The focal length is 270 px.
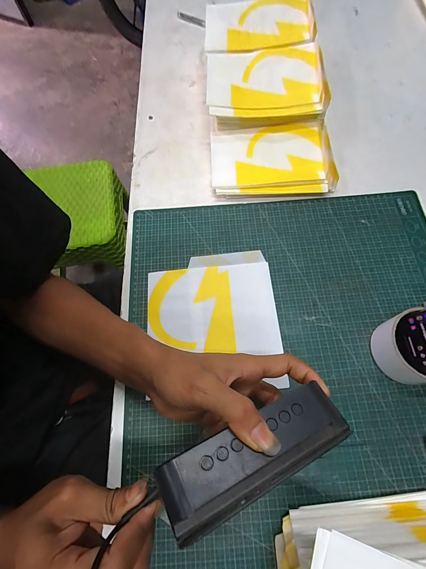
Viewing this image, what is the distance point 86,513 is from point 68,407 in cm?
24.6

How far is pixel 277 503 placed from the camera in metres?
0.26

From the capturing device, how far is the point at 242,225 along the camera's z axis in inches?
16.74

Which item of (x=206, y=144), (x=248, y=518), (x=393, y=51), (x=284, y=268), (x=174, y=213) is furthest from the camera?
(x=393, y=51)

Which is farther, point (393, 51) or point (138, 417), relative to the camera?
point (393, 51)

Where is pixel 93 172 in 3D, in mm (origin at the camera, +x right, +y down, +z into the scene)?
(-335, -305, 788)

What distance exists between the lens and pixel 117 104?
167.4 cm

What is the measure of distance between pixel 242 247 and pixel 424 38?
26.85 inches

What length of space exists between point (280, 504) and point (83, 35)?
9.358 feet

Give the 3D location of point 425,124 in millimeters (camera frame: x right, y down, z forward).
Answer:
(378, -277, 505)

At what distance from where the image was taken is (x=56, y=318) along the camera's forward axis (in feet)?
0.99

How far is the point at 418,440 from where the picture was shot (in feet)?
0.94

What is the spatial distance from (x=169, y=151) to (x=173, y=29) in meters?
0.40

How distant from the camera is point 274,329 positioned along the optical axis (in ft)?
1.14

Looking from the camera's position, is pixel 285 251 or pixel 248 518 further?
pixel 285 251

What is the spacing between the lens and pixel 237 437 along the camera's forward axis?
165mm

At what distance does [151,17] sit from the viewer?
0.70 metres

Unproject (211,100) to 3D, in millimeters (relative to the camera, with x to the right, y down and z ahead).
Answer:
(-2, -299, 480)

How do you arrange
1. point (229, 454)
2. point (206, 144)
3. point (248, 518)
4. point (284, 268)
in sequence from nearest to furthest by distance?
point (229, 454) < point (248, 518) < point (284, 268) < point (206, 144)

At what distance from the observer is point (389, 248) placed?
1.311 ft

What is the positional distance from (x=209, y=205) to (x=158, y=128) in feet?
0.69

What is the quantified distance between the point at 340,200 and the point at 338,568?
445mm

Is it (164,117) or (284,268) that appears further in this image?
(164,117)
